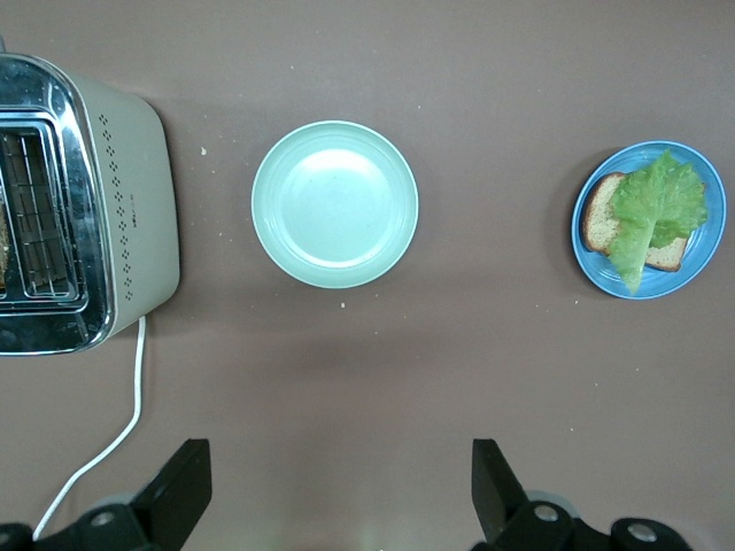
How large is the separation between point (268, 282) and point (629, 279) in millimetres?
458

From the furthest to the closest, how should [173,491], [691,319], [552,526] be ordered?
[691,319], [173,491], [552,526]

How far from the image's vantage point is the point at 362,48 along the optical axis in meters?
0.515

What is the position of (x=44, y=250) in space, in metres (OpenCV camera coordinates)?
(-0.297, -0.027, 0.400)

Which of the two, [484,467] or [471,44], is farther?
[471,44]

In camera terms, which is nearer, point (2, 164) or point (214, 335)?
point (2, 164)

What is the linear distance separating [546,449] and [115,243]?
2.007ft

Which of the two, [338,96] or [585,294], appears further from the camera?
[585,294]

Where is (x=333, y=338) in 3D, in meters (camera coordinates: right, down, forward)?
(-0.050, 0.076, 0.592)

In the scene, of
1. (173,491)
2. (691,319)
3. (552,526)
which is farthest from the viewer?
(691,319)

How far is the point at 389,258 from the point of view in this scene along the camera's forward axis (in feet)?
1.814

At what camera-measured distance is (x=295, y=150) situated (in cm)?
52.2

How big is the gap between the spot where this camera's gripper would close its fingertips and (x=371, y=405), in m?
0.466

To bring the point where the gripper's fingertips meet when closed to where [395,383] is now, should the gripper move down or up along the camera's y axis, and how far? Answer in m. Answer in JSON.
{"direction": "down", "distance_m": 0.080}

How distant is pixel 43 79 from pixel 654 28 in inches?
24.98

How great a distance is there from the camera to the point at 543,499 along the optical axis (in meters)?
0.665

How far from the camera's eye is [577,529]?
0.100m

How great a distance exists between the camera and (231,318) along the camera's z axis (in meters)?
0.579

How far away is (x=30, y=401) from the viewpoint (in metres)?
0.590

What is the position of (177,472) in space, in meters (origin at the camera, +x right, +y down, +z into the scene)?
(-0.055, 0.054, 0.125)

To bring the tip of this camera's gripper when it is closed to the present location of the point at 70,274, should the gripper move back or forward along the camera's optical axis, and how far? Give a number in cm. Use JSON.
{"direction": "forward", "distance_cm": 21.1}

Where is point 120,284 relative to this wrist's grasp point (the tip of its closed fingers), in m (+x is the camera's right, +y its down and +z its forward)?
(-0.215, -0.059, 0.233)

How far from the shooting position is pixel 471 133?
0.542 m

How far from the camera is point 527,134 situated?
0.546 m

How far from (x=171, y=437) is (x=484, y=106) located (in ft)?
1.970

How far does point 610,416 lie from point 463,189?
0.394 m

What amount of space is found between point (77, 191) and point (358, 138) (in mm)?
293
